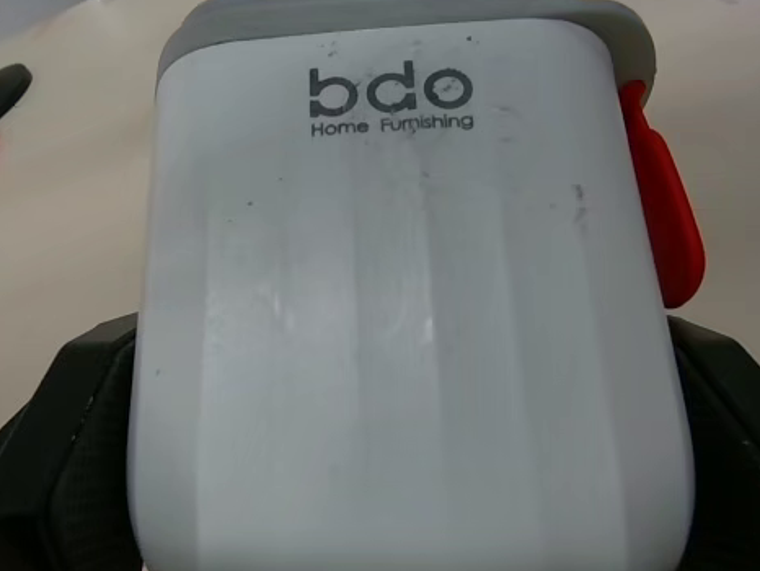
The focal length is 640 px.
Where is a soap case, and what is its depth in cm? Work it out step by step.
Location: (410, 340)
Opposite edges: (137, 346), (665, 315)
Size in pixels = sqrt((665 - 137)^2 + (346 - 315)^2) = 529 px
Actual size: about 5.8 cm
Depth = focal length * actual size / size in pixels = 640 * 5.8 / 529 = 7.0 cm
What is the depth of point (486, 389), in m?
0.063
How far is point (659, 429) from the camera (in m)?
0.063
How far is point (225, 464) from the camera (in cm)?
6.3
